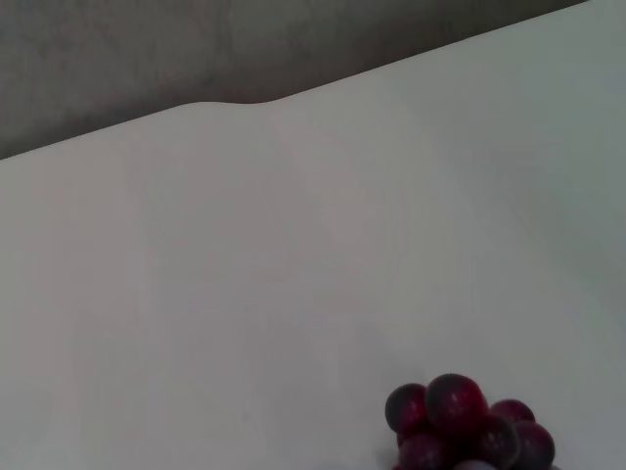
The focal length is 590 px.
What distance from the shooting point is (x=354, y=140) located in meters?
0.36

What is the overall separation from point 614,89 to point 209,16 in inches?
10.08

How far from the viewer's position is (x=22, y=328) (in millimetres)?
299

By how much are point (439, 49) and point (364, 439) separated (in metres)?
0.28

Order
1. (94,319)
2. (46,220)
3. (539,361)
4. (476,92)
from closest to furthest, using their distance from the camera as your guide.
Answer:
1. (539,361)
2. (94,319)
3. (46,220)
4. (476,92)

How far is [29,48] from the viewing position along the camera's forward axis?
1.134 feet

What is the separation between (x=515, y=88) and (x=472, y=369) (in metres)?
0.20

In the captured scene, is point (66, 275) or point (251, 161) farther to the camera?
point (251, 161)

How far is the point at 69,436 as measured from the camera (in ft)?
0.86

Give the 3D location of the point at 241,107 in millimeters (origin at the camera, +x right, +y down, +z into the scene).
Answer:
(-43, -85, 390)

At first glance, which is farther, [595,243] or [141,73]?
[141,73]

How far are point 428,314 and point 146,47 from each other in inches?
9.32

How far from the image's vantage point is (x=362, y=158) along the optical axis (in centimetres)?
35.5

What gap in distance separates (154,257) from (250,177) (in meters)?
0.07

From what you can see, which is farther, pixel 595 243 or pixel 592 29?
pixel 592 29

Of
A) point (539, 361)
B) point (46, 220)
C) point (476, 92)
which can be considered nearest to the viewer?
point (539, 361)

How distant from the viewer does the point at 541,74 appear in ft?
1.28

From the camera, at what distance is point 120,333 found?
29.4cm

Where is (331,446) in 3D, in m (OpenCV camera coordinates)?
(0.010, 0.088, 0.252)

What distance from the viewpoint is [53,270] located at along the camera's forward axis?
0.32 meters

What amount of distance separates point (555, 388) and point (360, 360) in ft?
0.28

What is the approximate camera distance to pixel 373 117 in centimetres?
37.6

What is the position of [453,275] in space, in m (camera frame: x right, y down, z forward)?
(0.074, 0.019, 0.300)
